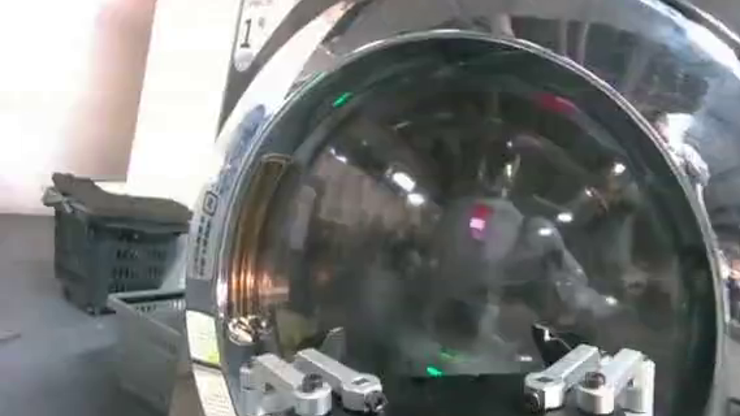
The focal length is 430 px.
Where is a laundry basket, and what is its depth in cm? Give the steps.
Location: (143, 373)
Endpoints: (146, 291), (146, 402)
Size in pixels = 402 − 291 = 111 px
Actual size ≈ 29.8 cm
Distance from the camera = focal length × actual size / size in pixels = 430 × 29.8 / 111 = 115.4 cm
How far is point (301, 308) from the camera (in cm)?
47.6
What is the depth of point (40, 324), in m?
1.406
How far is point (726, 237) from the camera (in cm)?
28.4
